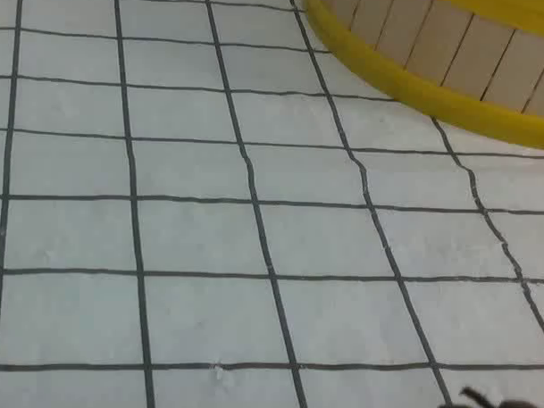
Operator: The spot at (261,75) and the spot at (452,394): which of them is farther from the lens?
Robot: The spot at (261,75)
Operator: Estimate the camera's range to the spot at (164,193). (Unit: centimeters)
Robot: 31.4 centimeters
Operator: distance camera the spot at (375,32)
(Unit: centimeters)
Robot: 39.9 centimeters
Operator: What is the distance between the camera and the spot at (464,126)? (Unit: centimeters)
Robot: 39.2 centimeters
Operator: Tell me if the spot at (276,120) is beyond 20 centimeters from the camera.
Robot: Yep
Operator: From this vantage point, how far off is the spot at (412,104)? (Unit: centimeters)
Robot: 39.8 centimeters
